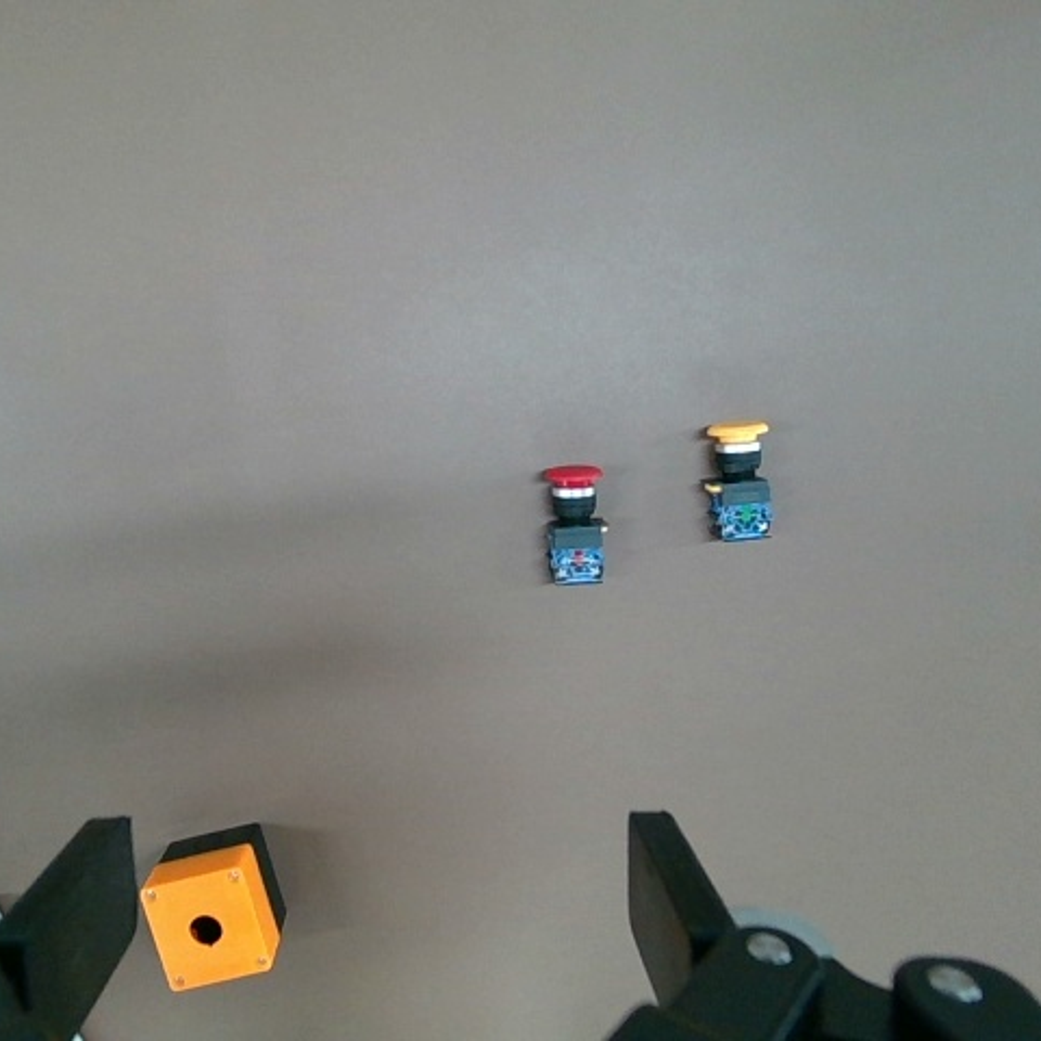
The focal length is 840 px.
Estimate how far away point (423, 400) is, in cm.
57.0
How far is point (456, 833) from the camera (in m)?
0.615
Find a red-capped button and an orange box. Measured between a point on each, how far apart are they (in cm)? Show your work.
Red-capped button: at (577, 476), depth ≈ 54.9 cm
Orange box: at (211, 898), depth ≈ 55.5 cm
Offset across the image ≈ 37.1 cm
Depth offset = 55.5 - 54.9 = 0.6 cm
Total distance = sqrt(offset across the image^2 + depth offset^2) = sqrt(37.1^2 + 0.6^2) = 37.1 cm
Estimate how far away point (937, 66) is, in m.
0.537
